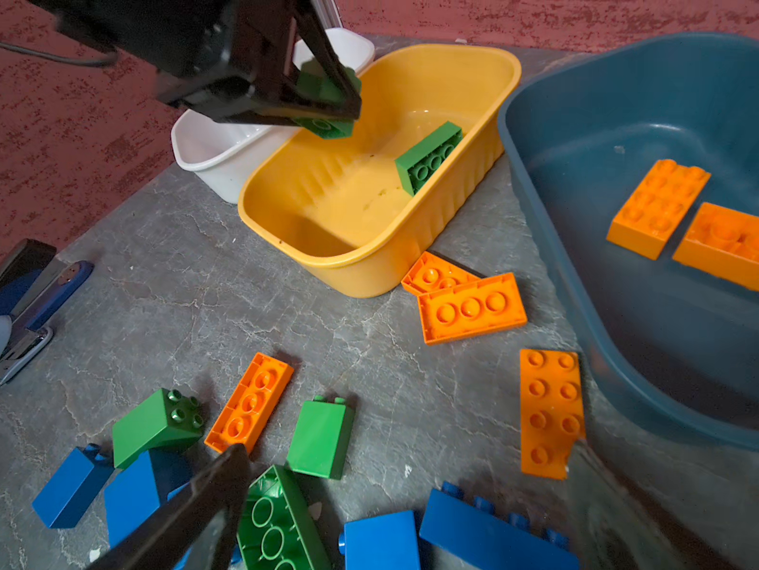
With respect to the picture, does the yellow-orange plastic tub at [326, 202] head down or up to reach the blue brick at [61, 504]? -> down
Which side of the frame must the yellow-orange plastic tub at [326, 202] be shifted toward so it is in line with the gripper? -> right
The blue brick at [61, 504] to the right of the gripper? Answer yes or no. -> no
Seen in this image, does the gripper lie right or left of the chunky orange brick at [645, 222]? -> left
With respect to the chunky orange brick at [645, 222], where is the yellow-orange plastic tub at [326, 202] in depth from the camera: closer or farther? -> farther
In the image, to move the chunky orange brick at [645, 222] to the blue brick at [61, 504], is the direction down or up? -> down
